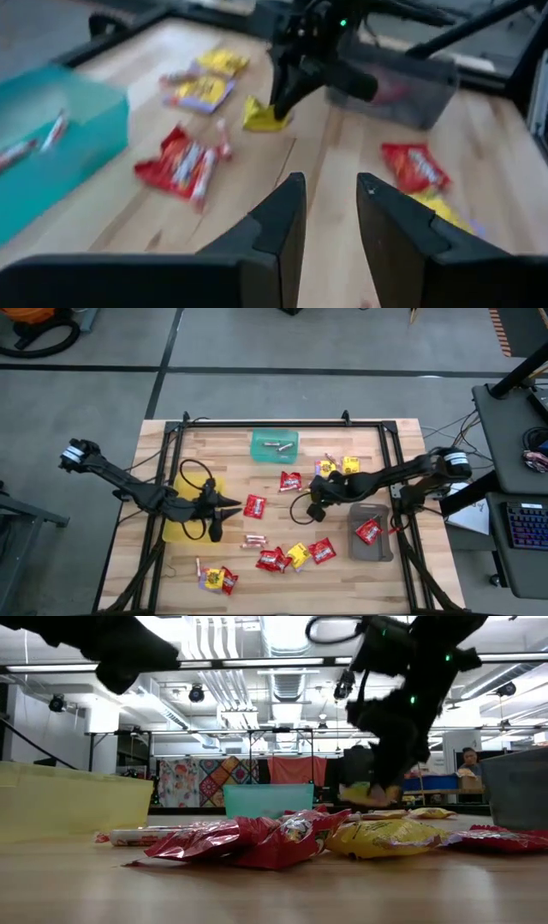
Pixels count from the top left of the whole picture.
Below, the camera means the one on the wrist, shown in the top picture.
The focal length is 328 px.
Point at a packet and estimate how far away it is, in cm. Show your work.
Pixel: (264, 119)
Edge pixels: (244, 111), (283, 128)
Span in the image = √((283 − 244)² + (128 − 111)²) = 43 px
Actual span ≈ 5.7 cm
Distance from the camera = focal length × actual span / span in the image = 328 × 5.7 / 43 = 43.5 cm
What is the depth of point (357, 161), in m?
0.425
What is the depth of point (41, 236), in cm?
28.4
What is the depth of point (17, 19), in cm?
242.8
